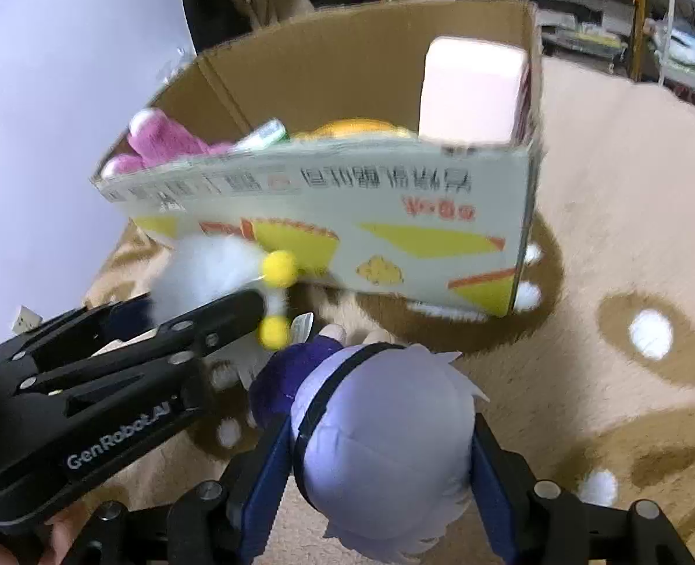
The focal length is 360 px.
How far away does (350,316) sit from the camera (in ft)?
0.682

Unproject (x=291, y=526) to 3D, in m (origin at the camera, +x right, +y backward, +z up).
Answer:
(-0.033, -0.158, -0.128)

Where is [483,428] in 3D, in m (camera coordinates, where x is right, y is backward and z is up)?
(0.041, -0.097, -0.044)

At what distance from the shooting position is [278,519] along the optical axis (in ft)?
0.530

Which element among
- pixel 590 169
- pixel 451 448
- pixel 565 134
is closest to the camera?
pixel 451 448

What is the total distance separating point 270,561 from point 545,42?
1137mm

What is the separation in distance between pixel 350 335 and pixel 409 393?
0.105 m

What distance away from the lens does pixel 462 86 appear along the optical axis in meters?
0.162

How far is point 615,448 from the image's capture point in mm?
122

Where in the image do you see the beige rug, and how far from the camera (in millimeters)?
(640, 204), 179 millimeters

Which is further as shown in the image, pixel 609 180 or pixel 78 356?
pixel 609 180

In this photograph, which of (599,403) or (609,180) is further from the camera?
(609,180)

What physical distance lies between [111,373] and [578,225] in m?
0.243

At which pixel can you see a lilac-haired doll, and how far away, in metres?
(385,455), 0.089 metres

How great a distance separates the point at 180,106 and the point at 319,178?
199 mm

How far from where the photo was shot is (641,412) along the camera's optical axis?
124mm

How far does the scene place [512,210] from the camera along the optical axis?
0.104 metres

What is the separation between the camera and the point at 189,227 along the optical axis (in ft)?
0.651

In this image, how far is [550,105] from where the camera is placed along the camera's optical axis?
0.255 metres
